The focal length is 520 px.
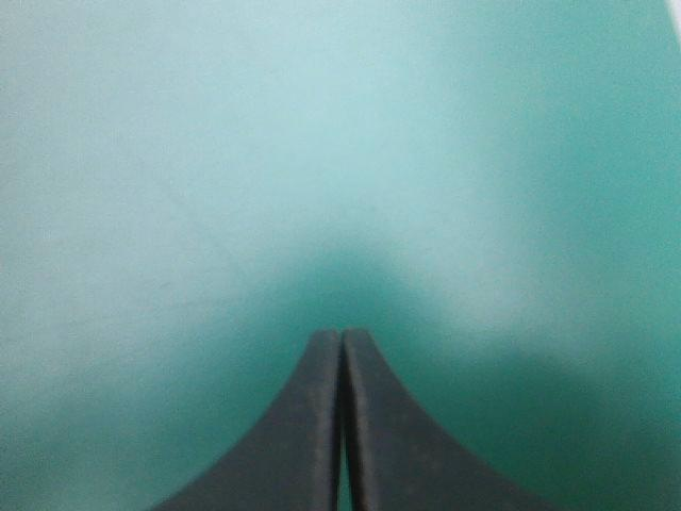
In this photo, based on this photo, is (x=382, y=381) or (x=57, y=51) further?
(x=57, y=51)

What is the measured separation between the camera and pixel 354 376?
0.09m

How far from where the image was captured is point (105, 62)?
233mm

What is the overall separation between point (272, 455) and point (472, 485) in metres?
0.03

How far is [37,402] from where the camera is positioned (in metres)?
0.21

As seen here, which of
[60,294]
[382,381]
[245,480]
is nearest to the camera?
[245,480]

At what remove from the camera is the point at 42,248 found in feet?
0.73

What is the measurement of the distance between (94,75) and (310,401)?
202mm

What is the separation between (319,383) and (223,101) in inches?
6.62

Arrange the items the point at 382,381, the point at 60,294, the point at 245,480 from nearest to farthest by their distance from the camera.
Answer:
the point at 245,480, the point at 382,381, the point at 60,294

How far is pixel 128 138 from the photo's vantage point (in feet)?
0.75

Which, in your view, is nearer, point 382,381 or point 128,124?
point 382,381

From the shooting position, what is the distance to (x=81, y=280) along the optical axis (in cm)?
21.9

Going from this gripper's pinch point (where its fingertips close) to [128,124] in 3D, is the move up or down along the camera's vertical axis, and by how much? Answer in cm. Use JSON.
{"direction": "up", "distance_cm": 7.7}

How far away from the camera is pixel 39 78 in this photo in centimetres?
23.1

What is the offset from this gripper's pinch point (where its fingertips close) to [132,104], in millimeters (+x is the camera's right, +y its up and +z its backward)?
(-90, 86, -110)

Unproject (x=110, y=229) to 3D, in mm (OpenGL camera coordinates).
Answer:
(-94, 0, -221)

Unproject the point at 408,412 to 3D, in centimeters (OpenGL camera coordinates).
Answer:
(1.1, -2.8, -8.2)

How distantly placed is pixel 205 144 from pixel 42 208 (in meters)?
0.07

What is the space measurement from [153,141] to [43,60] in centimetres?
6.1

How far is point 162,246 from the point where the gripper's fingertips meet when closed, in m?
0.13

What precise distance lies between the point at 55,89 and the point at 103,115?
2.4 centimetres

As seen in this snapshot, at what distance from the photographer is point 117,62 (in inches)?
9.19

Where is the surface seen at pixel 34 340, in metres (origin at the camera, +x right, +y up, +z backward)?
(-0.122, -0.045, -0.215)

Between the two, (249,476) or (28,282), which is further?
(28,282)

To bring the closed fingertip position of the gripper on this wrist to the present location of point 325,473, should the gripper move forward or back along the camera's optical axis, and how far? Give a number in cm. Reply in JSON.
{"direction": "back", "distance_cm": 5.2}

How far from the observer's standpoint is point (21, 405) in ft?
0.70
